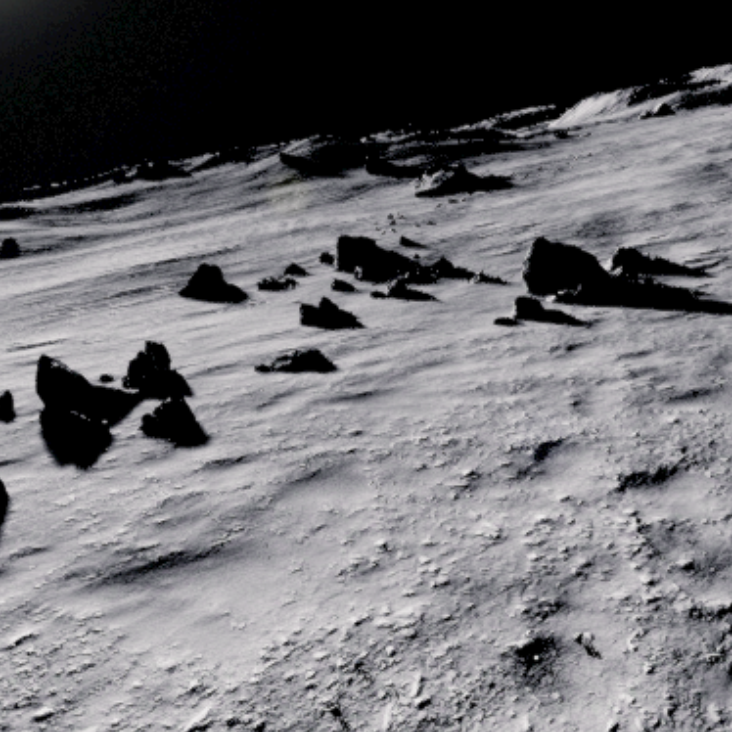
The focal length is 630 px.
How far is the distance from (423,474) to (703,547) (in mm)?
2400

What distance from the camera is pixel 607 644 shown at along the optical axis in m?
3.51

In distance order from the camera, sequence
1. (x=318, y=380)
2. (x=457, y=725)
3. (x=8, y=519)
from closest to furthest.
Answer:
(x=457, y=725) < (x=8, y=519) < (x=318, y=380)

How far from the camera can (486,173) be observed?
64.2 meters

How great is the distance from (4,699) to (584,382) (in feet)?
21.5

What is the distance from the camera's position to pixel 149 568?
194 inches

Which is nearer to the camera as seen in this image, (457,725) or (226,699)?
(457,725)

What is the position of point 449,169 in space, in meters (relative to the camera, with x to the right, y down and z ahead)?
(7.92, -18.74, 57.20)

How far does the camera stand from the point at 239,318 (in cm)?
1737

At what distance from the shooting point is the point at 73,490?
662 cm

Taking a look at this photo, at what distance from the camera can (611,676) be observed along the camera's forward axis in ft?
10.8

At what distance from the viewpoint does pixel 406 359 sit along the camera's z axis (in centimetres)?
1043

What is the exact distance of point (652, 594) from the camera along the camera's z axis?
387cm

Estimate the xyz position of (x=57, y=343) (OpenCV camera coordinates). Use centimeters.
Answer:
(-852, -72, 1788)

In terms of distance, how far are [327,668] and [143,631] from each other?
1.30 meters

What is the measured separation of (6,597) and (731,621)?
4.73 metres

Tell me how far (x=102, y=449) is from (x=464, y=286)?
11.1 meters

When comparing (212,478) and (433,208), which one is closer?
(212,478)

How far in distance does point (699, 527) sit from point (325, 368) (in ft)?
22.3

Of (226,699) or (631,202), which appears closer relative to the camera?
(226,699)

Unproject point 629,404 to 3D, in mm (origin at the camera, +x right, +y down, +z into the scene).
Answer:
(2975, 404, 6993)

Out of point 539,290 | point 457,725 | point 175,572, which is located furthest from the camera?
point 539,290

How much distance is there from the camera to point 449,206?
4137 cm
